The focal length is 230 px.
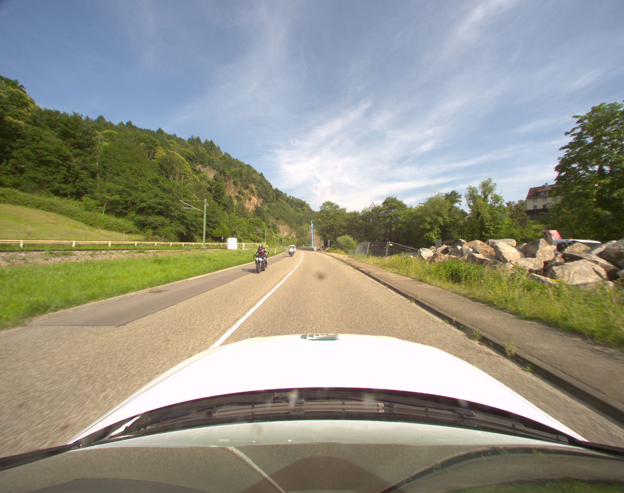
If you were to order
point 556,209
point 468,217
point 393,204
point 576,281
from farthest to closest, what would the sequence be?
point 393,204
point 468,217
point 556,209
point 576,281

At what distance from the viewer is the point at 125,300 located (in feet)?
23.0

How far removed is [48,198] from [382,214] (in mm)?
66668

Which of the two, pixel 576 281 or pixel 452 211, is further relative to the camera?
pixel 452 211

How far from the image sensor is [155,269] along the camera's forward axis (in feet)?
38.8

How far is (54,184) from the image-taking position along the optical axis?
42.3m

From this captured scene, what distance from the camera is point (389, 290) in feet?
25.7

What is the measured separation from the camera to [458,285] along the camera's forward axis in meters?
8.12

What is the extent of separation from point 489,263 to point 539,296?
3.63 m

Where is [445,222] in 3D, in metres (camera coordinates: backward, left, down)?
(-35.32, -19.55, -3.45)

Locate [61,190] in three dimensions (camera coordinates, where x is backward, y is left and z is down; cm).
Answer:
(-4523, 4931, -1048)

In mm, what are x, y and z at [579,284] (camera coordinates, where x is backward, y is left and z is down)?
(-5830, -6562, 967)

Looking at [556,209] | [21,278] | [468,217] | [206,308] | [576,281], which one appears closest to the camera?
[206,308]

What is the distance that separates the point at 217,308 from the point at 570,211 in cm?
3210

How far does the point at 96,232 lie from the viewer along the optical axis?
37541 mm

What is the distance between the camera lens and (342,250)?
51356 mm

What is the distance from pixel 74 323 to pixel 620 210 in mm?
33726

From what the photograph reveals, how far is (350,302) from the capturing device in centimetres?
627

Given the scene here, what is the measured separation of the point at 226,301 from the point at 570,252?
10928 mm

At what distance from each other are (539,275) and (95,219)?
55999 millimetres

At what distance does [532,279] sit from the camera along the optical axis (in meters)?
6.19

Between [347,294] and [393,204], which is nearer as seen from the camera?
[347,294]
